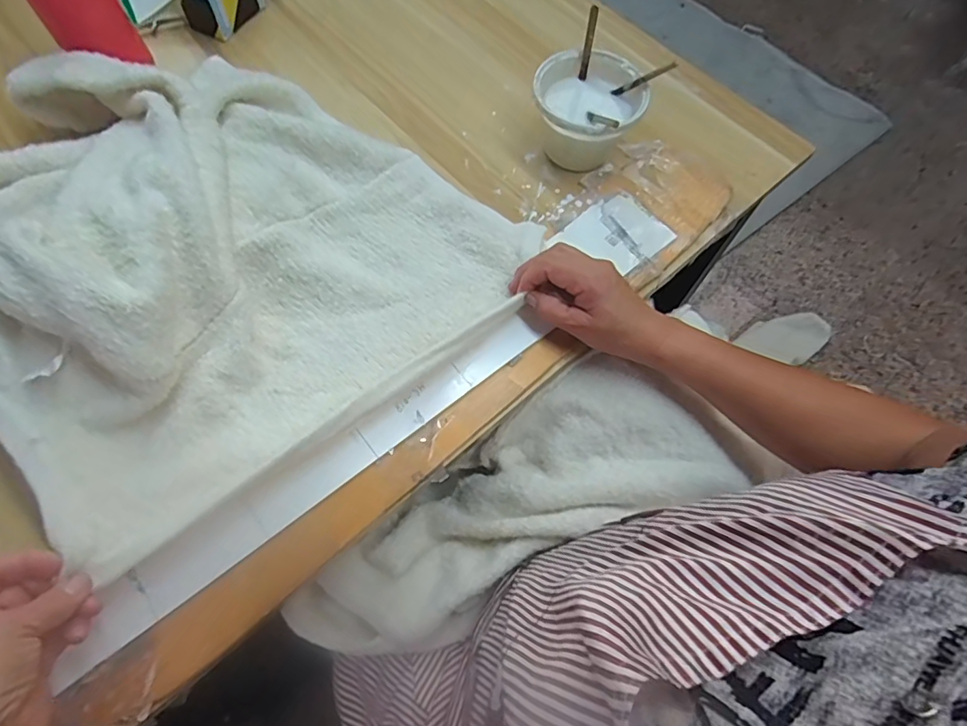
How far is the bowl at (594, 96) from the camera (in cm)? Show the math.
Edge pixels: (592, 50), (592, 169)
Real size ≈ 12.5 cm
Apparent size = 169 − 50 = 119 px
Focal length ≈ 530 px
Depth = focal length × real size / apparent size = 530 × 12.5 / 119 = 55.7 cm
